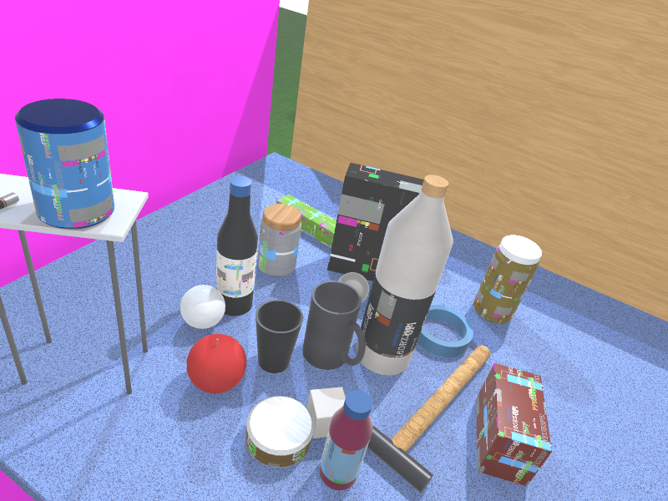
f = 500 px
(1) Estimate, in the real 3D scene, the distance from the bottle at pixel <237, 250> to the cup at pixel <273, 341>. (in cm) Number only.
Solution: 14.6
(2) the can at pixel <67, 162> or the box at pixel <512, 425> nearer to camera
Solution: can
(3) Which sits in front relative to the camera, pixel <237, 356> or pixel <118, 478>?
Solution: pixel <118, 478>
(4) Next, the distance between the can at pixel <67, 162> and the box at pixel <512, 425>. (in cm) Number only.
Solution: 57.6
